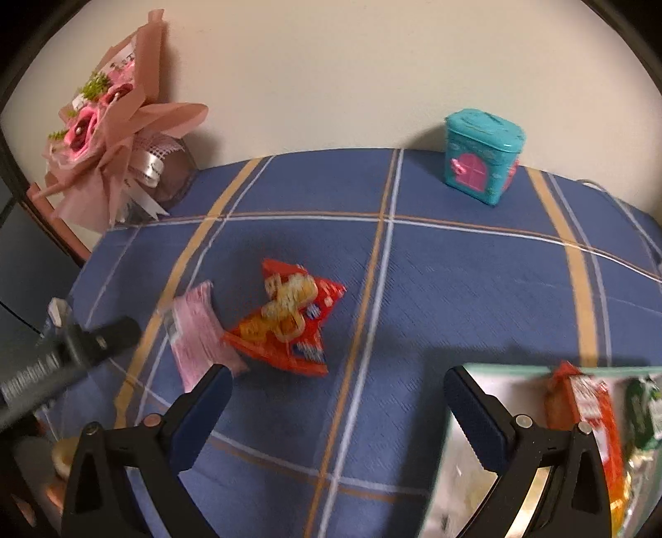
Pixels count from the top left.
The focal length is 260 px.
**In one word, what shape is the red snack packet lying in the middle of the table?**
Triangular

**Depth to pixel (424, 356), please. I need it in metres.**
0.169 metres

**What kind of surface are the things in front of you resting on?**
They are on a table covered with a blue cloth patterned with white and orange stripes.

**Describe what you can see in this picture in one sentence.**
Two dark gripper fingers reach over a table with a red snack packet, a pink packet, a small teal container, a wrapped bouquet of flowers and a tray holding more packets.

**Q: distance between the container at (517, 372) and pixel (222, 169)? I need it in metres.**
0.493 metres

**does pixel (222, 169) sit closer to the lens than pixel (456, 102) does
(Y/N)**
N

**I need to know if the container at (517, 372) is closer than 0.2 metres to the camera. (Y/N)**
Y

